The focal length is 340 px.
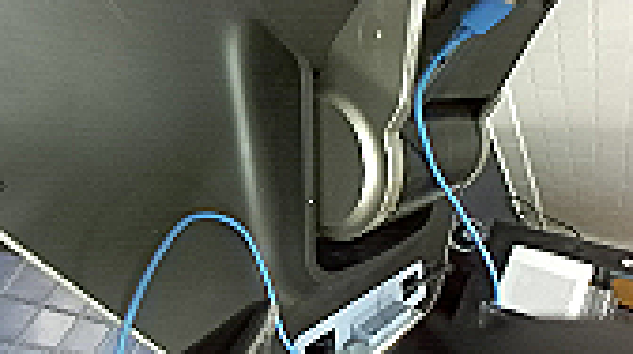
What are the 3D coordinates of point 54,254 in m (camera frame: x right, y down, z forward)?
(-0.139, 0.036, 0.181)

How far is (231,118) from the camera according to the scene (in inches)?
9.84

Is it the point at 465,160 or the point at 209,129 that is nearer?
the point at 209,129

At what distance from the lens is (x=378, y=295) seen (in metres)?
0.379

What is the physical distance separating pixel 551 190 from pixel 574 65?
76.5 centimetres

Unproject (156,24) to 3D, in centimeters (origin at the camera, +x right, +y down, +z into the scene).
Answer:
(-9.8, -10.2, 21.2)

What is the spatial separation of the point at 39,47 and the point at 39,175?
0.218 feet

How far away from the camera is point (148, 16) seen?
20.9cm

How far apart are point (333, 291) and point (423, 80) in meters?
0.211

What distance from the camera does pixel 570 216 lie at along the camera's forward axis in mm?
1690

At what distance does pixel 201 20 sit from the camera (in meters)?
0.231

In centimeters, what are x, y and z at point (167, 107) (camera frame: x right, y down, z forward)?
(-9.4, -5.2, 21.9)

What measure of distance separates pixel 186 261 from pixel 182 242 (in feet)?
0.045

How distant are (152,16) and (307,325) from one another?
10.69 inches

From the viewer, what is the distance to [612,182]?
4.408 ft

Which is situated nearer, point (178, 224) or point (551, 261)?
point (178, 224)

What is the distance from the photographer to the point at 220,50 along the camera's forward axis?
0.792 feet

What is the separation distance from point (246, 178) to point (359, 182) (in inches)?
3.43

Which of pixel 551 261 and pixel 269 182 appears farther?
pixel 551 261

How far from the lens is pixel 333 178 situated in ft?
0.829

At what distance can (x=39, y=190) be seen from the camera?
0.578ft

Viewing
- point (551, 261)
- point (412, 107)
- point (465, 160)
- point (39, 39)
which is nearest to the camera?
point (39, 39)

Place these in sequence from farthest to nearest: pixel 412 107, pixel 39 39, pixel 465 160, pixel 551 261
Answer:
pixel 551 261 > pixel 465 160 > pixel 412 107 > pixel 39 39
